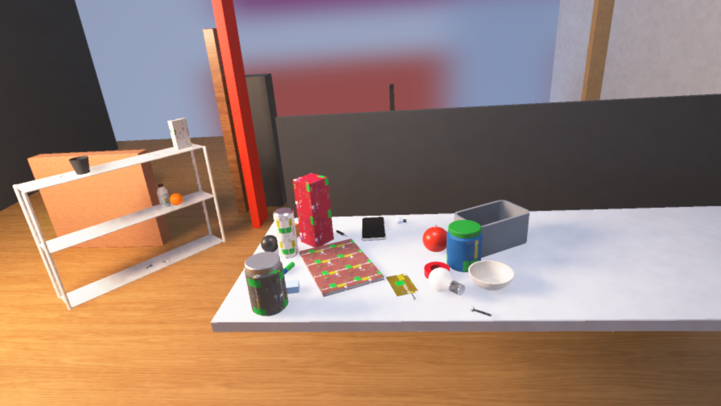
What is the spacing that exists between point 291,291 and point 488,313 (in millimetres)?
448

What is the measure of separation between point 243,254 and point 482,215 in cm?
169.6

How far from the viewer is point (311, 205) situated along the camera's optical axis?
1.139 meters

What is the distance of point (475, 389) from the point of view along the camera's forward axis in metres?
1.457

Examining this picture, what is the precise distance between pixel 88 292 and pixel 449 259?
2063 mm

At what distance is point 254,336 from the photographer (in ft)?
5.891

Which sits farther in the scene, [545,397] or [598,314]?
[545,397]

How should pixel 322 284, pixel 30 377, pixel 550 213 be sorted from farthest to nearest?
pixel 30 377, pixel 550 213, pixel 322 284

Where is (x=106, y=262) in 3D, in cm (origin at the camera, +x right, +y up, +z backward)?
(-154.0, -35.9, -251.3)

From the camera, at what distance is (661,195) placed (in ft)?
4.844

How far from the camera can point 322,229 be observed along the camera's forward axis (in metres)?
1.189

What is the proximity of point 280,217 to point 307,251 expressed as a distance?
0.133 metres

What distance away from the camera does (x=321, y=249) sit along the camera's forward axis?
3.817ft

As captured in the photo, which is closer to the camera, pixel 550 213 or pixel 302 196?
pixel 302 196

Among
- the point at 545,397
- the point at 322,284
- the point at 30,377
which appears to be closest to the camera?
the point at 322,284

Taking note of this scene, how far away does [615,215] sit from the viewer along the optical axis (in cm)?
126.1

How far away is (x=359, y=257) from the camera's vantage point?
110.8cm

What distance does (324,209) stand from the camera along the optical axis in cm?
117.8

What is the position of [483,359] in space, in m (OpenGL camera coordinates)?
(0.470, -0.599, -1.585)

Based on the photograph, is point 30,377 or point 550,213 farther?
point 30,377

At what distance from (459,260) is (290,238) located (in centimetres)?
44.8

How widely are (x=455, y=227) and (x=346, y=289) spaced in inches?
12.03

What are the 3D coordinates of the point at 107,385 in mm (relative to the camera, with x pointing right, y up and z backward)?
(-970, -699, -1587)
